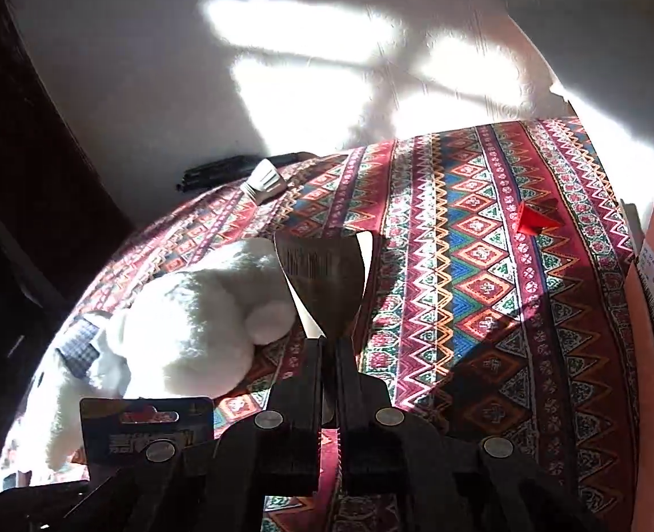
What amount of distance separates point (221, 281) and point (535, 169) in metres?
0.383

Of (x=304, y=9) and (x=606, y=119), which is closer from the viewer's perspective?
(x=606, y=119)

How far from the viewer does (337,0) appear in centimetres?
48.0

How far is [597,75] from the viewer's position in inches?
11.63

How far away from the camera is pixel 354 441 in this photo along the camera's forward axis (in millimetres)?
77

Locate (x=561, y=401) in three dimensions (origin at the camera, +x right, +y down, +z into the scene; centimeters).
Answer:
(15.9, 9.3, 18.7)

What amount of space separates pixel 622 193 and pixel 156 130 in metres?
0.874

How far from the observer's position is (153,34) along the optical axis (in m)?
0.553

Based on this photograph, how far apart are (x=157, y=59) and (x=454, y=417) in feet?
2.628

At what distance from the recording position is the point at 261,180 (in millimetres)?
543

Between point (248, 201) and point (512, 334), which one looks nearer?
point (512, 334)

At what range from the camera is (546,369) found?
209 mm

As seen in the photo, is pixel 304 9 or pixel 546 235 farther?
pixel 304 9

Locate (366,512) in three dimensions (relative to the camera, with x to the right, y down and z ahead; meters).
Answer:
(0.025, 0.152, 0.177)

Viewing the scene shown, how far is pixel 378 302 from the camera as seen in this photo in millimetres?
319

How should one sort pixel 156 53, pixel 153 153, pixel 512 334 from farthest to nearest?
1. pixel 153 153
2. pixel 156 53
3. pixel 512 334

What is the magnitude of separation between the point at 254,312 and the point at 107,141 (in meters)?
0.777

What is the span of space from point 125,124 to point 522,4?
895 mm

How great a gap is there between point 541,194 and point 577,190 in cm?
4.6

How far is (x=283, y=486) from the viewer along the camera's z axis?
0.069 metres

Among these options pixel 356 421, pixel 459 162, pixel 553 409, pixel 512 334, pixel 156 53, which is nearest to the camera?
pixel 356 421

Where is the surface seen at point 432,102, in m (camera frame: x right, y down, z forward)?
(0.196, -0.304, 0.584)

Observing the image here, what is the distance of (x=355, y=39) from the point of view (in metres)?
0.528
